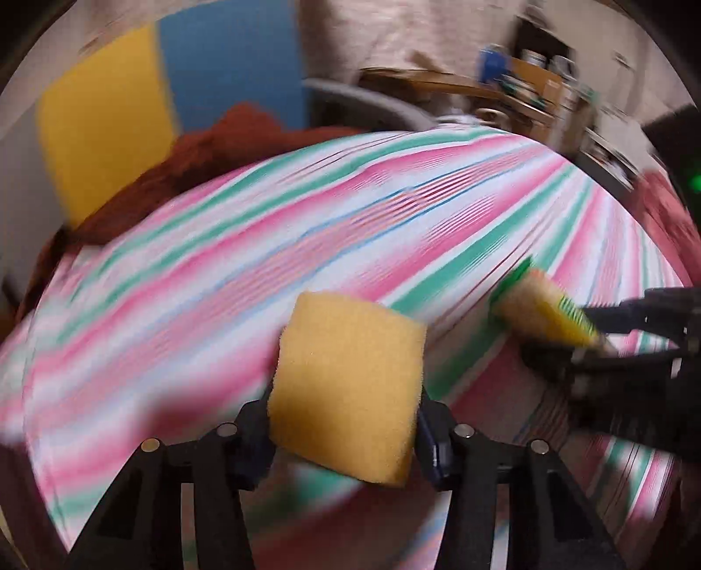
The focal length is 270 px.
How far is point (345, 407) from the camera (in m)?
0.088
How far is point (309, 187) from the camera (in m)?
0.217
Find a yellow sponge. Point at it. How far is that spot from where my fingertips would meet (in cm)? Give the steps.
Where the fingertips would meet: at (344, 377), depth: about 13.1 cm
Yellow sponge: at (346, 382), depth: about 9.2 cm
Forward = object depth - fingertip depth = 9.2 - 13.1 = -3.9 cm
Right of the fingertips: about 0.1 cm
Down from the fingertips: about -0.8 cm
Distance = sqrt(forward^2 + right^2 + down^2) = sqrt((-3.9)^2 + 0.1^2 + (-0.8)^2) = 4.0 cm
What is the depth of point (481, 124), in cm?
71.8
